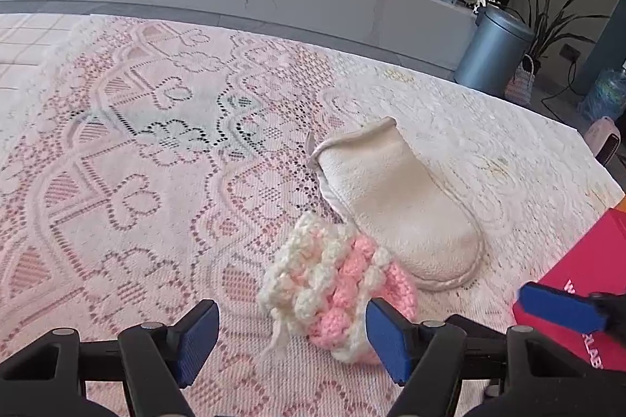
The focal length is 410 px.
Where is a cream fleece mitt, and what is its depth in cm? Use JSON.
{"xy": [398, 207], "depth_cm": 31.5}
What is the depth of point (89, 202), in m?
0.249
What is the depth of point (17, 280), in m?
0.197
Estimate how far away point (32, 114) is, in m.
0.290
